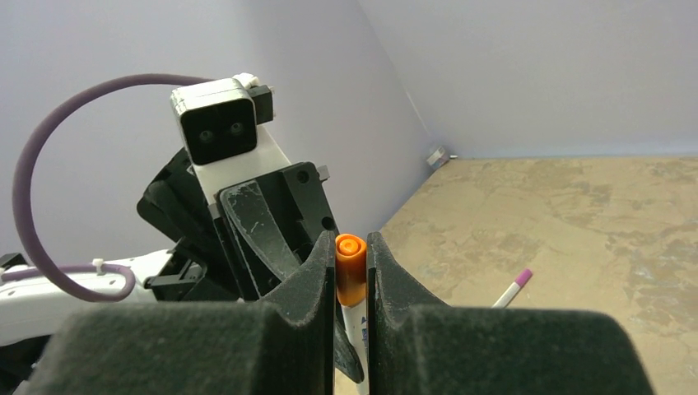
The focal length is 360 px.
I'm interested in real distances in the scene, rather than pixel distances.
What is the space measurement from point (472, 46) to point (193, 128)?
0.672m

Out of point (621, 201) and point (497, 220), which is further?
point (497, 220)

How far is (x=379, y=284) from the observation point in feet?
0.296

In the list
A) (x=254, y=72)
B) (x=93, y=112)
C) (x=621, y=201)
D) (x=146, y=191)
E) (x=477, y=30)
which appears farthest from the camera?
(x=254, y=72)

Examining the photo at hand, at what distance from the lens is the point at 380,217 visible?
3.070ft

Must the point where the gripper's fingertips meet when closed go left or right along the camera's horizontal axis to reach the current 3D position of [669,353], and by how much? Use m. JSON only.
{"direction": "right", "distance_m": 0.327}

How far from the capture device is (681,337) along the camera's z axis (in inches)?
14.51

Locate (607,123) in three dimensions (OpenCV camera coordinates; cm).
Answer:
(44.8, -14.0, 62.3)

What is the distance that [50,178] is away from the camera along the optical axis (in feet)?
1.879

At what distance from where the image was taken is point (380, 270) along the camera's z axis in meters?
0.099

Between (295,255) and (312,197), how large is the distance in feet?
0.119

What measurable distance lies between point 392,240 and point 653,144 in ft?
1.663

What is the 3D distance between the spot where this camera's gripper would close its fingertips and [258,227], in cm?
6.9

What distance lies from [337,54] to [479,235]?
51.7cm

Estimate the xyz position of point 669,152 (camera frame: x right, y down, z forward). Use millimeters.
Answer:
(510, -81, 569)

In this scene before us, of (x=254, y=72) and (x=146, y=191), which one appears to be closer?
(x=146, y=191)

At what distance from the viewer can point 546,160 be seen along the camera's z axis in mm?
724

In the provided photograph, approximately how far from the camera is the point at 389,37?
85.6 cm

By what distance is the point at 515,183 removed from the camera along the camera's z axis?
2.386ft

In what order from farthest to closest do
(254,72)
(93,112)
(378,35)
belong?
1. (378,35)
2. (254,72)
3. (93,112)

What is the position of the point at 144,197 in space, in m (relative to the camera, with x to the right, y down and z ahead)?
(-0.164, -0.004, 0.273)

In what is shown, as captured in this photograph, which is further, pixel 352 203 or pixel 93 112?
pixel 352 203

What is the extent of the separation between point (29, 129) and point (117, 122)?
11.9 cm

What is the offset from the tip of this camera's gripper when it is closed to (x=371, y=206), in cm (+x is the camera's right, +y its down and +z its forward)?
(4.3, -0.7, 76.8)

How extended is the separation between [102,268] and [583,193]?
68.3 cm

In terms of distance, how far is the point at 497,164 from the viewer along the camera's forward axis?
815 millimetres

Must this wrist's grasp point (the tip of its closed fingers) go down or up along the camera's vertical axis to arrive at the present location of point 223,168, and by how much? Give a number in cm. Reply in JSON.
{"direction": "up", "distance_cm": 3.7}
